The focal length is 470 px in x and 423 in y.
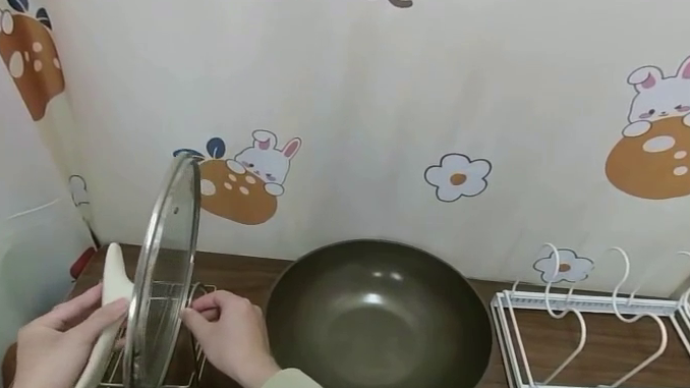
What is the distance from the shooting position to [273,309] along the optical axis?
64.0 cm

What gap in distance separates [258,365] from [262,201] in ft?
0.95

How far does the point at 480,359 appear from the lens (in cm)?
57.7

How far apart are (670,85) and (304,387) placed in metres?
0.53

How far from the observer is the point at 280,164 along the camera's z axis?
2.060 feet

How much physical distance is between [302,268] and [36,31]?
0.46 meters

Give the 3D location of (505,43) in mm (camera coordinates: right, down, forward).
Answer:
(163, -168, 503)

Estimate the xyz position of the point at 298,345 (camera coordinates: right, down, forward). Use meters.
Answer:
(-0.065, 0.231, 0.628)

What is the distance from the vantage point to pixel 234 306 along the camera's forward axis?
1.596ft

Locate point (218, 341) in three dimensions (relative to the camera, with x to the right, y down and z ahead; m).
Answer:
(-0.125, 0.162, 0.453)

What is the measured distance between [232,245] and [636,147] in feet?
1.91

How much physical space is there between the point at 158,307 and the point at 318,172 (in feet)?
0.95

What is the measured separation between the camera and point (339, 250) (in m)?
0.68

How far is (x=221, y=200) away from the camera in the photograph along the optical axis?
68.8cm

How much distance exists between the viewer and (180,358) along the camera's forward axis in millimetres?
637

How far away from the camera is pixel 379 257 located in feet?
2.23

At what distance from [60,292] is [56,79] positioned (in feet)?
1.13

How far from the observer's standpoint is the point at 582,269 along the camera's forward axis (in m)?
0.75
